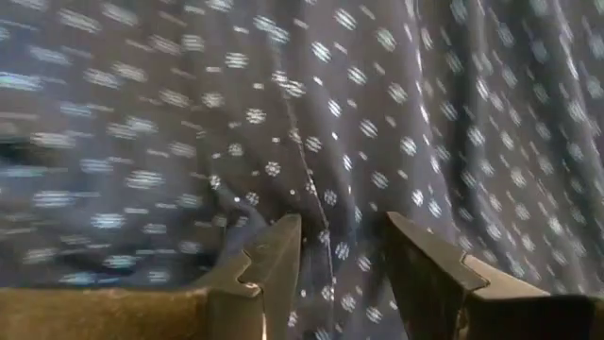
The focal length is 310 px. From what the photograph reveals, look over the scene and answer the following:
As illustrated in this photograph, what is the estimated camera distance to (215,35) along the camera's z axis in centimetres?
11.3

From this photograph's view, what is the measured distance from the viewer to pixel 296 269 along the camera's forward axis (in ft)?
0.308

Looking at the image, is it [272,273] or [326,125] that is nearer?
[272,273]

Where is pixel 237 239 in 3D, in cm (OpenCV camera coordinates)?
(-2.5, 2.5, 11.5)

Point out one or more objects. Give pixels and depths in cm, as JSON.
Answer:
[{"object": "dotted shirt", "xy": [396, 113], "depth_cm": 12.6}]

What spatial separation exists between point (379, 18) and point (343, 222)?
8.2 cm

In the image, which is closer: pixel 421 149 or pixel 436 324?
pixel 436 324

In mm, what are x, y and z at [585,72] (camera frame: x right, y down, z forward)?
(132, -47, 142)

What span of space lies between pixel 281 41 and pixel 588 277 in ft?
0.627

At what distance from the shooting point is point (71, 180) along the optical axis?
0.333 ft

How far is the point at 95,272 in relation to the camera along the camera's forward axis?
4.12 inches

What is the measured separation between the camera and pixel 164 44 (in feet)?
0.361

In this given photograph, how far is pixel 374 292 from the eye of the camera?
0.403ft

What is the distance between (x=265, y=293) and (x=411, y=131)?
0.095 meters

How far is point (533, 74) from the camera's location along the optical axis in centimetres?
14.9

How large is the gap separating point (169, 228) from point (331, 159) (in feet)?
0.216

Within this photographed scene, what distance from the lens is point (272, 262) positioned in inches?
2.69
